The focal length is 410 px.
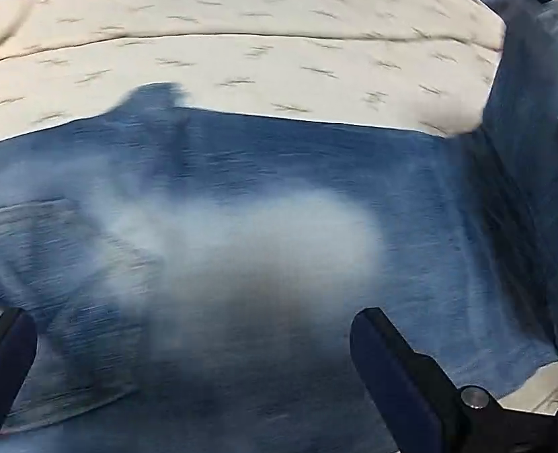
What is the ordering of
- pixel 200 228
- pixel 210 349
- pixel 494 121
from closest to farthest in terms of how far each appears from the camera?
1. pixel 210 349
2. pixel 200 228
3. pixel 494 121

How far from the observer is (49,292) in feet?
0.552

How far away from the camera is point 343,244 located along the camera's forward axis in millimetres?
239

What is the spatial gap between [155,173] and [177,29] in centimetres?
18.5

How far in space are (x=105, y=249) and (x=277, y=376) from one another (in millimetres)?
106

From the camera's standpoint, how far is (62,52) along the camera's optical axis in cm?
30.7

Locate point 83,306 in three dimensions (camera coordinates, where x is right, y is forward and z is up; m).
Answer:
(-0.089, 0.173, -0.038)

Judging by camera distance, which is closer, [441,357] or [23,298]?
[23,298]

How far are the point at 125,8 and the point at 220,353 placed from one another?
33.5 cm

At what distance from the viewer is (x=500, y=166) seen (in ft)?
0.910

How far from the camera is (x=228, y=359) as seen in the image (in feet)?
0.624

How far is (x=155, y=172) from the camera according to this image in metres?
0.223

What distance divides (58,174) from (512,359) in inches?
11.49

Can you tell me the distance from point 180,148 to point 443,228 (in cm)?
17.5

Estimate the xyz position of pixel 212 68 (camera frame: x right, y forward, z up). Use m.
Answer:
(-0.050, 0.313, 0.127)

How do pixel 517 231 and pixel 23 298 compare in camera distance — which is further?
pixel 517 231

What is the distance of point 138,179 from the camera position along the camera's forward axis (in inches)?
8.57

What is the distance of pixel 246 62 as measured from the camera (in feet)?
1.056

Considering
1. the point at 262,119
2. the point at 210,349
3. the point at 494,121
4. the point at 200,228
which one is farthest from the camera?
the point at 494,121

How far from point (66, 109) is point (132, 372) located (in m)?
0.204

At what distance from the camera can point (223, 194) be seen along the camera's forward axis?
237 mm

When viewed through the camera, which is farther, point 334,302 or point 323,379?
point 334,302

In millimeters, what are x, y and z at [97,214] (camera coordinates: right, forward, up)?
(-93, 198, 5)
